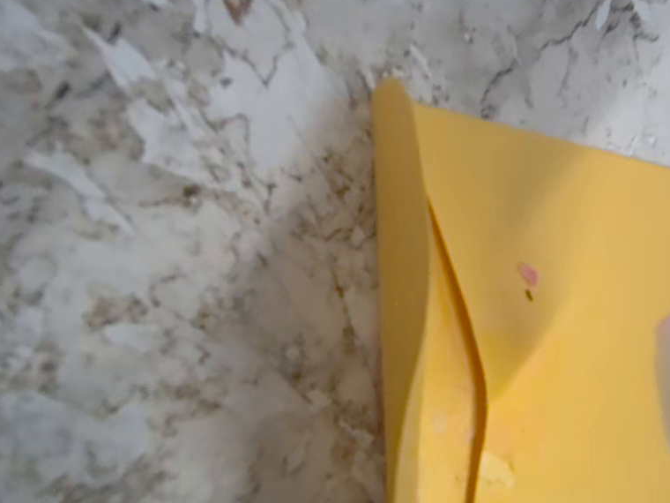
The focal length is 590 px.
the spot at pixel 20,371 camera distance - 7.6 cm
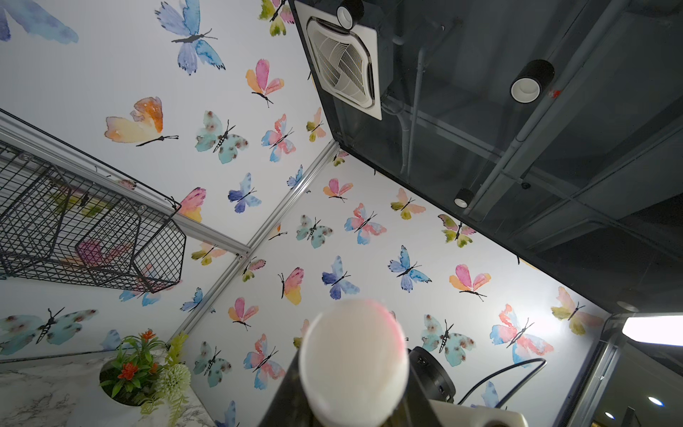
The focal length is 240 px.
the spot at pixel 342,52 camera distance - 213.2 cm
